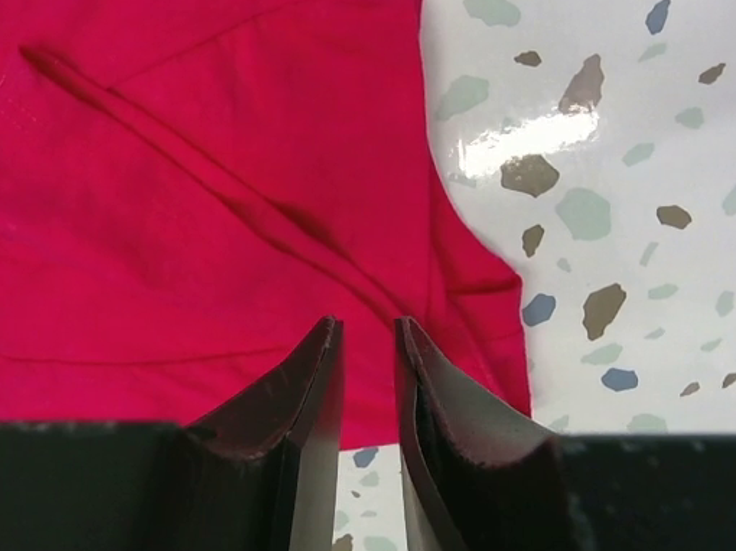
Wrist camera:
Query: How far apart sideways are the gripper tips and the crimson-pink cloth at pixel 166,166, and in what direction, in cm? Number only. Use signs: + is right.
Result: -7.5
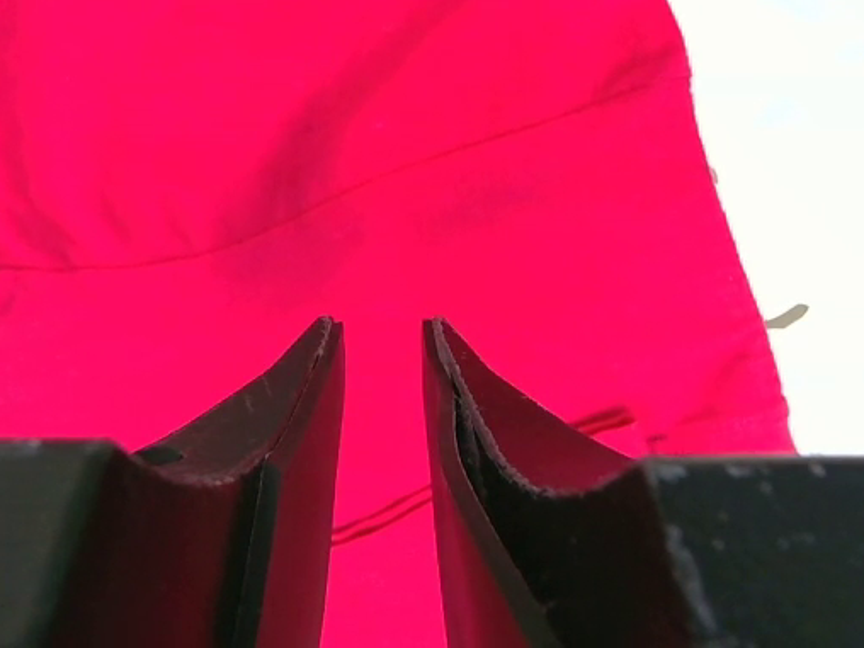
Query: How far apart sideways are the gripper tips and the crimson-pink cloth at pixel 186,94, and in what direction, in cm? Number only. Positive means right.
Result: -4.9
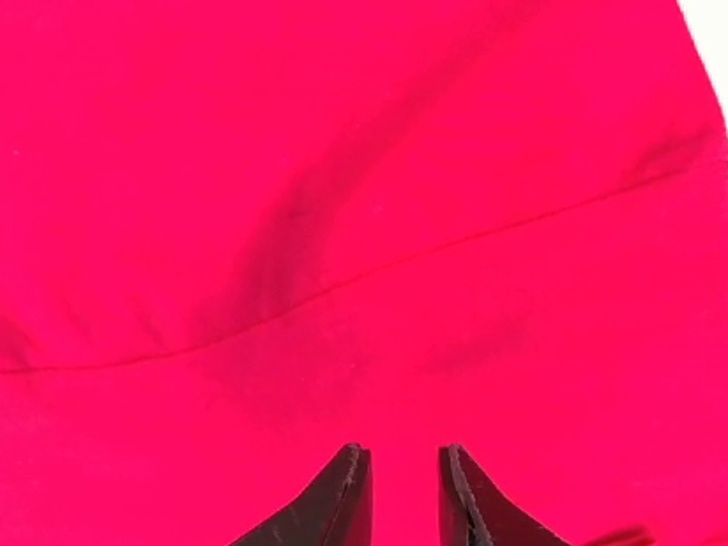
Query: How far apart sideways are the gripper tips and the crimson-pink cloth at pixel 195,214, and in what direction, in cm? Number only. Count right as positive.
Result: -4.7
